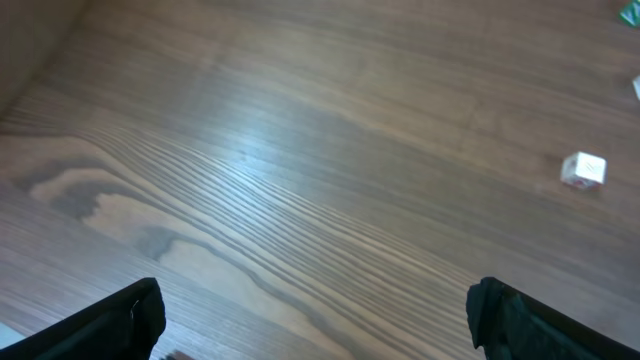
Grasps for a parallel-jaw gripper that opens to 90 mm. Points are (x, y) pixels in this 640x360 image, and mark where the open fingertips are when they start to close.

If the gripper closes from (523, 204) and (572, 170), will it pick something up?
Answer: No

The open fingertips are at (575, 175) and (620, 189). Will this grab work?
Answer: No

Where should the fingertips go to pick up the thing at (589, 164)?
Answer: [[551, 158], [604, 183]]

